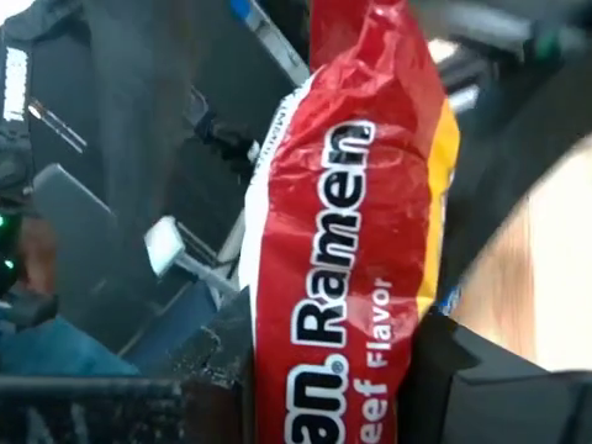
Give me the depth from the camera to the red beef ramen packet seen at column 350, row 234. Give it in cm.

That's 7.0 centimeters.

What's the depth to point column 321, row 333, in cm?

I'd estimate 6.9 centimeters.

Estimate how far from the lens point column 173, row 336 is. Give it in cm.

Close to 121.7 centimeters.

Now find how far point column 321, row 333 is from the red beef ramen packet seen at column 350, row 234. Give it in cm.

It's about 1.8 centimeters.

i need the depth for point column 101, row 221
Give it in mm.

Around 1240 millimeters.

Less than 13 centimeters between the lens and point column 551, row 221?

no

